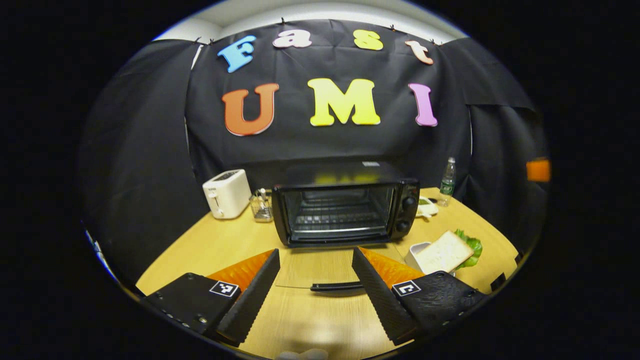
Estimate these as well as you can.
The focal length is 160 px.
**Question:** distance camera the spot at pixel 189,164
**Answer:** I'd estimate 62.0 cm.

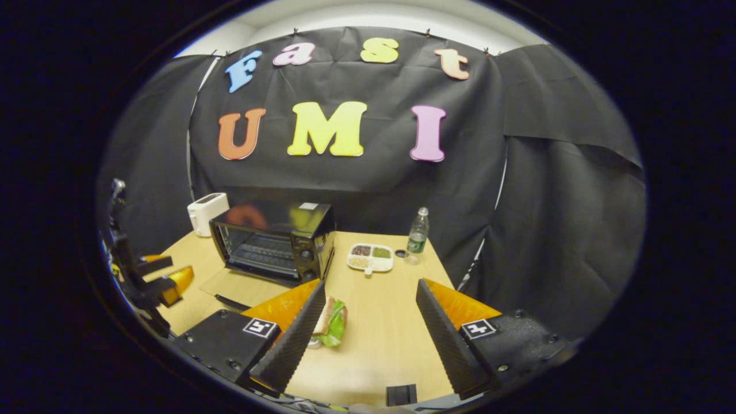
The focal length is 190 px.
**Question:** distance camera the spot at pixel 400,129
**Answer:** I'd estimate 71.4 cm.

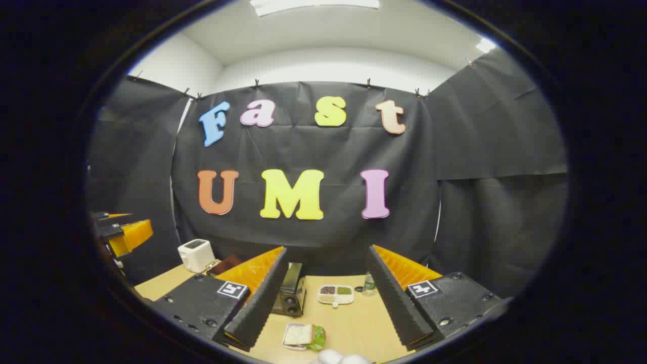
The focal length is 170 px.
**Question:** distance camera the spot at pixel 362,209
**Answer:** I'd estimate 83.1 cm.

